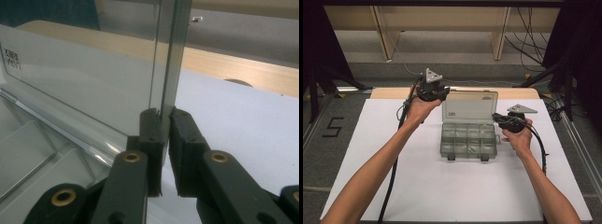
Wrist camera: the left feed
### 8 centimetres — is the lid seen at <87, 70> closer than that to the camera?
no

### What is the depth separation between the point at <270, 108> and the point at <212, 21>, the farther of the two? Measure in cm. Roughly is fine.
190 centimetres

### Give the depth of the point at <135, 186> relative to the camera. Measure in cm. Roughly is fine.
6 centimetres

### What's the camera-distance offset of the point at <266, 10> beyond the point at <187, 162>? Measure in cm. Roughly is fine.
118 centimetres

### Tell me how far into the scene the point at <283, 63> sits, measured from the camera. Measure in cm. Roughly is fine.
146 centimetres

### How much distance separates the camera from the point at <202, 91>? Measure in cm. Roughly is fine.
23 centimetres

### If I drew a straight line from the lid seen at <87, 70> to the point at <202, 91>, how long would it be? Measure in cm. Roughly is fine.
15 centimetres

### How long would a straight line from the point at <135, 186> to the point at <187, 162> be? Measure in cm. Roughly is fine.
2 centimetres

